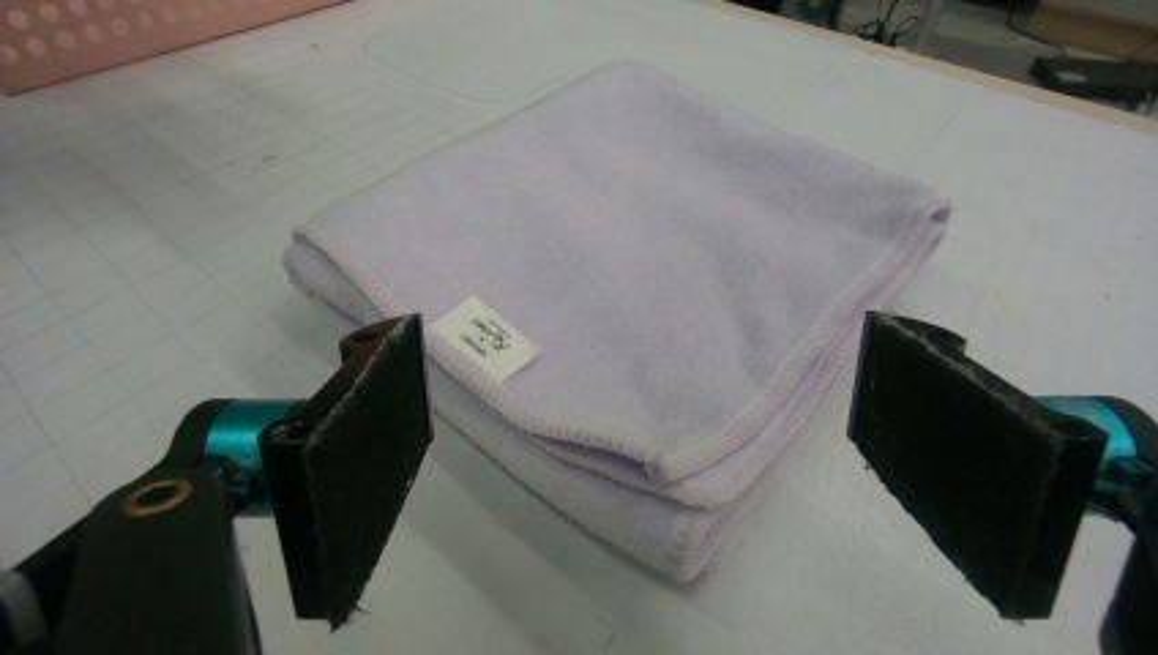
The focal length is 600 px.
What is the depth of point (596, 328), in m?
0.186
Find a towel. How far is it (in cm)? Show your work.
Position in the image: (670, 244)
Edge pixels: (451, 145), (819, 401)
Size in the image = sqrt((819 - 451)^2 + (401 - 145)^2) = 448 px
True size ≈ 16.0 cm
Distance = focal length * true size / size in the image = 600 * 16.0 / 448 = 21.4 cm
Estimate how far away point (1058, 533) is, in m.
0.066
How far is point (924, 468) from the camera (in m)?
0.084
